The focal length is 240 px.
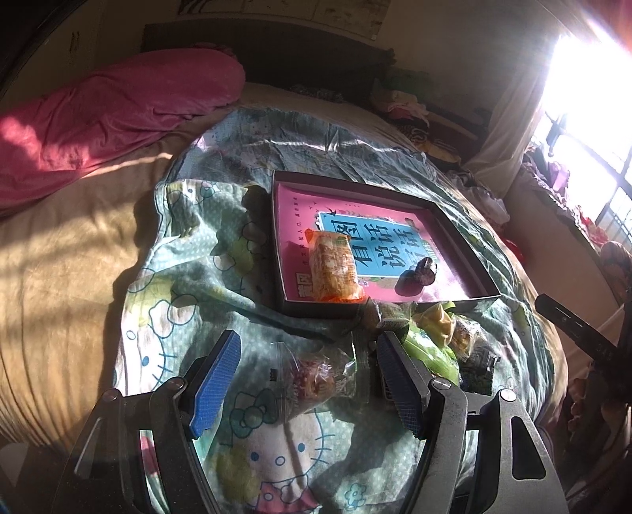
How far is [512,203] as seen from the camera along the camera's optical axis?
51.38 inches

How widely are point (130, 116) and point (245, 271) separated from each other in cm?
46.5

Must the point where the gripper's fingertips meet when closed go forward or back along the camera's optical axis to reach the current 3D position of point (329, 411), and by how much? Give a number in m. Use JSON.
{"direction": "forward", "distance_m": 0.034}

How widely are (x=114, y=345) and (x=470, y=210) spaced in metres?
0.78

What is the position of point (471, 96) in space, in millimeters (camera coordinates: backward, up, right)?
(-1274, 1418, 1310)

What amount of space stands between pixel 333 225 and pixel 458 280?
0.20 m

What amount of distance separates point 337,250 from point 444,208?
41.8cm

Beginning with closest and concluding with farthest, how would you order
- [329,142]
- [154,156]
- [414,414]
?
1. [414,414]
2. [154,156]
3. [329,142]

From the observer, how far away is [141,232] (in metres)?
0.23

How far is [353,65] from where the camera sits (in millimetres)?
1428

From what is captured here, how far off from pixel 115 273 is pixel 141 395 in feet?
0.63

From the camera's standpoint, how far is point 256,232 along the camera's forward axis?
10.54 inches

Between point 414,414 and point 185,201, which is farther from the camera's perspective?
point 185,201

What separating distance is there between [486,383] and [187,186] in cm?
42.2

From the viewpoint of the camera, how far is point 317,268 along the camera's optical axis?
0.23 metres

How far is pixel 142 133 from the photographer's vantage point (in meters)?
0.38

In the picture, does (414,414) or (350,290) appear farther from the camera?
(350,290)

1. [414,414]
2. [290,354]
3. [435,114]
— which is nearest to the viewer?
[414,414]

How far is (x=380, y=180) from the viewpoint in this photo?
493mm

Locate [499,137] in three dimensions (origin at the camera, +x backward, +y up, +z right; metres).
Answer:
(-1.214, 1.006, 1.415)

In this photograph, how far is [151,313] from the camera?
0.544 ft

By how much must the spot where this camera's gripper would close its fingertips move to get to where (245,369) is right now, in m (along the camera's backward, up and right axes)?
(-0.028, -0.035, -0.046)

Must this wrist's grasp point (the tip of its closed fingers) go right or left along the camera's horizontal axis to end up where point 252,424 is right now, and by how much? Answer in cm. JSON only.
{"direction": "left", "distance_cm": 4.0}

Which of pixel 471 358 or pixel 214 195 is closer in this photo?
pixel 471 358

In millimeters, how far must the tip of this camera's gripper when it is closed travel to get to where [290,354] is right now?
47

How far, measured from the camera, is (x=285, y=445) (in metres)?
0.14

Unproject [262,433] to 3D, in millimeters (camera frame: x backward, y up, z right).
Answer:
(-139, -112, -33)
